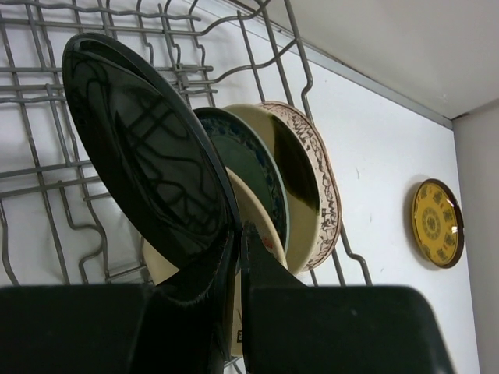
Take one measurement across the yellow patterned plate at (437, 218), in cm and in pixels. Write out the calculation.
Physical span: about 14.8 cm
Opposite edges: (435, 179), (439, 267)
Span in pixels = sqrt((439 - 435)^2 + (267 - 179)^2) = 88 px
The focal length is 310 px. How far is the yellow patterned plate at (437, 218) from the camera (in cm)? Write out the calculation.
Depth = focal length * physical span / span in pixels = 310 * 14.8 / 88 = 52.1 cm
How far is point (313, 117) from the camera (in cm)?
42.1
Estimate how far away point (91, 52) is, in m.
0.143
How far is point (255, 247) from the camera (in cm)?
10.7
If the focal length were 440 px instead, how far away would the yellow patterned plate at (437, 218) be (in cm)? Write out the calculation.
Depth = focal length * physical span / span in pixels = 440 * 14.8 / 88 = 74.0 cm
